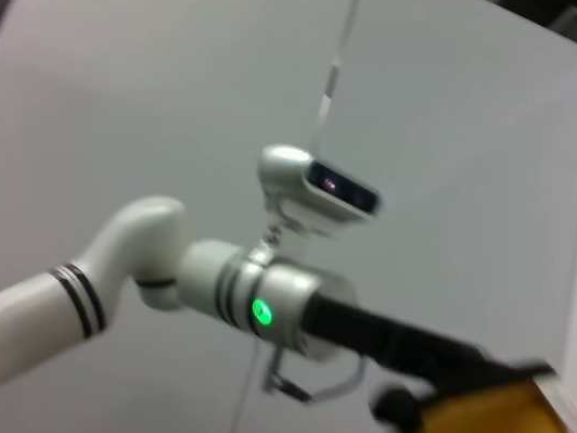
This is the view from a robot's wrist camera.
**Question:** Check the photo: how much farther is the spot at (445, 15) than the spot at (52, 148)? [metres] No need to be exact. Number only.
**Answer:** 0.22

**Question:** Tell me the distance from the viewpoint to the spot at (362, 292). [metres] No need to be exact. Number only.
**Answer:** 0.84

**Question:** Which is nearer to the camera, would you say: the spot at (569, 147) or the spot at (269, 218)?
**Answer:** spot at (269, 218)

